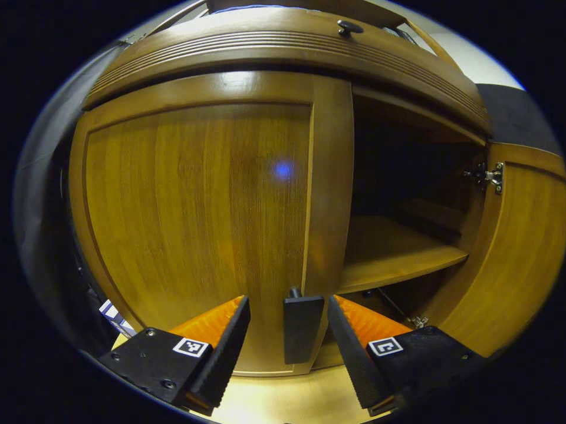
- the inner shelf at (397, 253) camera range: 223 millimeters
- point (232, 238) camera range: 136 millimeters
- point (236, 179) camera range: 123 millimeters
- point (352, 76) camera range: 100 millimeters
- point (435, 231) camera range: 262 millimeters
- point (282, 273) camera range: 151 millimeters
